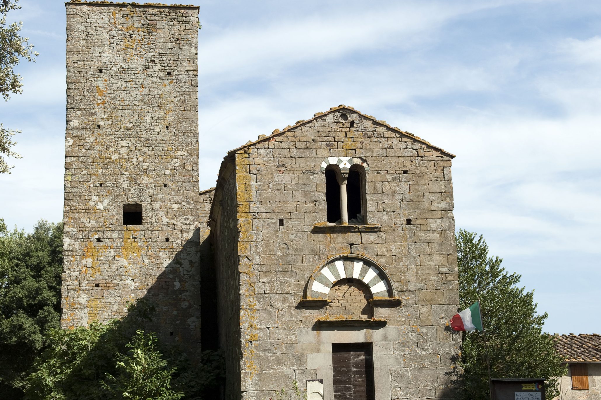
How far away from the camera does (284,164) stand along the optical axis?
15.9m

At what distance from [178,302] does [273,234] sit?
22.0ft

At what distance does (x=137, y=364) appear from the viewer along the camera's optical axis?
1710 cm

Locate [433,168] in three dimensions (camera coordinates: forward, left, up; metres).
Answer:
(16.39, -2.90, 0.69)

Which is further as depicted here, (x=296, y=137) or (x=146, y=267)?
(x=146, y=267)

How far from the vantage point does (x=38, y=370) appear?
19.2 meters

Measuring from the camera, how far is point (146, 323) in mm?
20612

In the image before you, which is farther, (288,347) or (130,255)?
(130,255)

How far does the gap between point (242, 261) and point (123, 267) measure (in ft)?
22.6

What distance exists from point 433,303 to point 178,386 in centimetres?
636

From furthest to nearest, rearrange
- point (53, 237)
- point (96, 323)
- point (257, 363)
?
1. point (53, 237)
2. point (96, 323)
3. point (257, 363)

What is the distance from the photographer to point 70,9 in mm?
22658

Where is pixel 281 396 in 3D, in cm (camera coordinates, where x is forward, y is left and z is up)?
(1477, 38, -391)

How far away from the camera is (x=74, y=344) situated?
63.1 ft

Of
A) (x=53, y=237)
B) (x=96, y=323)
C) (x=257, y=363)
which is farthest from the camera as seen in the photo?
(x=53, y=237)

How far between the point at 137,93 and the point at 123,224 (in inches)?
157

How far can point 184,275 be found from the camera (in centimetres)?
2131

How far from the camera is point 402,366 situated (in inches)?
599

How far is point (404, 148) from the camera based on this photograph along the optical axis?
53.8ft

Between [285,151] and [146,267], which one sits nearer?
[285,151]

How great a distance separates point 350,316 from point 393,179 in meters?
3.11

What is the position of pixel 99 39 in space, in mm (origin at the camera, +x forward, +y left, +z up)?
(22575, 6091, 4883)

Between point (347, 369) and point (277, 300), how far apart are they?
2005 mm
